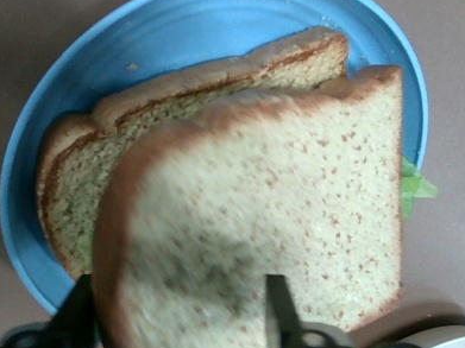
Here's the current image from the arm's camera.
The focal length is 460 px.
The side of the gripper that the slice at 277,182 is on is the right.
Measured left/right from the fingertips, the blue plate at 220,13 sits 1.4 cm to the right.
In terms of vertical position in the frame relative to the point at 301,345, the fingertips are further up.
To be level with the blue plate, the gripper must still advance 2.8 cm.
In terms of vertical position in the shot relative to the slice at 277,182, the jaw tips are further down.
